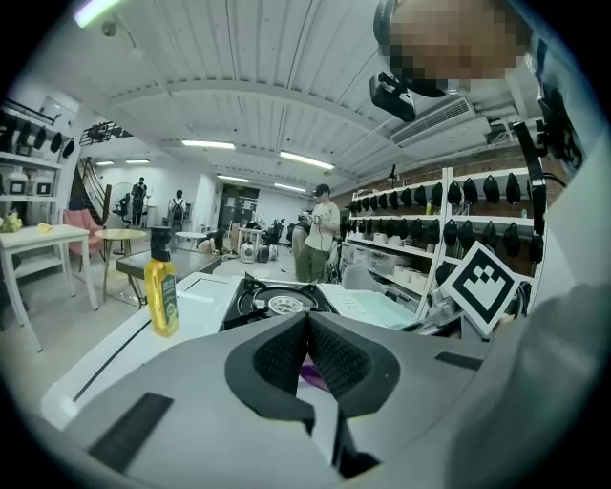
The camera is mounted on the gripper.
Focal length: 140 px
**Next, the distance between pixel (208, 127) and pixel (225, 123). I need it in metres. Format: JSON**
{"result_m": 0.510}

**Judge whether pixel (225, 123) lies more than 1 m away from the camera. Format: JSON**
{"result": true}

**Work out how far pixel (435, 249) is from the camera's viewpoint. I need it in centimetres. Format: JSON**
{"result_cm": 129.8}

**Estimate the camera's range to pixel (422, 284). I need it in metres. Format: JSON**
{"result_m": 1.422}

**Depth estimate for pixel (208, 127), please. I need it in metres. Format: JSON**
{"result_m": 2.346}

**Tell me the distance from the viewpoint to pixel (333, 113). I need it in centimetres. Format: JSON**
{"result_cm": 164.8}

